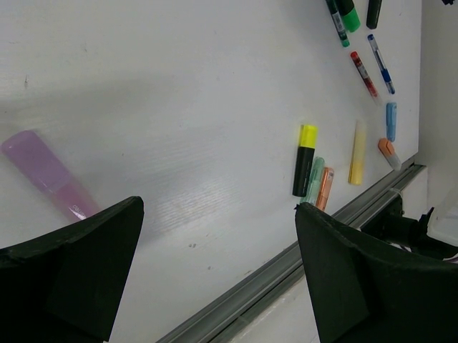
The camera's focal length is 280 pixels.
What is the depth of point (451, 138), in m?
0.726
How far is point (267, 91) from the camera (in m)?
0.357
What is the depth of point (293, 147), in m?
0.403
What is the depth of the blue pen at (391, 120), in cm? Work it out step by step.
True size ≈ 8.3 cm
Edges: (391, 102), (391, 141)
Apparent size = 141 − 102 = 39 px
Depth = focal length × true size ÷ apparent size = 280 × 8.3 ÷ 39 = 59.6 cm
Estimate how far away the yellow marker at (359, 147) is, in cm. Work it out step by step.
True size ≈ 11.9 cm
Edges: (355, 184), (362, 121)
Apparent size = √((362 − 355)² + (184 − 121)²) = 63 px
Depth = focal length × true size ÷ apparent size = 280 × 11.9 ÷ 63 = 52.9 cm
